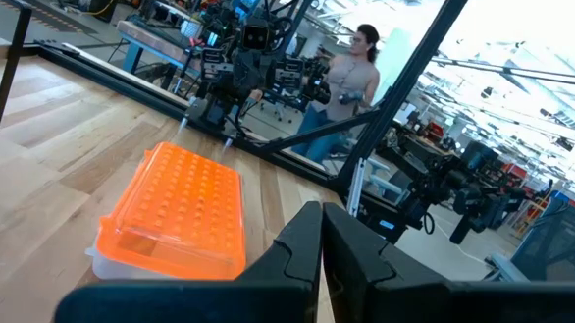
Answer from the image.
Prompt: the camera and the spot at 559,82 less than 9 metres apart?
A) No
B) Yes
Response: B

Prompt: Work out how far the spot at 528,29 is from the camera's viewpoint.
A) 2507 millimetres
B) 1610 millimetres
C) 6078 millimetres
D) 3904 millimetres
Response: D

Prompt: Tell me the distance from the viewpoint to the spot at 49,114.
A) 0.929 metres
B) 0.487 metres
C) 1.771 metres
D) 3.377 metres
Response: B

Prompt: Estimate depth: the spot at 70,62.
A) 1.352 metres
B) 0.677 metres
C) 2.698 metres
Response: B

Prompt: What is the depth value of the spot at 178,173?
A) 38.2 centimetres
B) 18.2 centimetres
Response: A

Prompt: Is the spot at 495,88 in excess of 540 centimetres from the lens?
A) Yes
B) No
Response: B

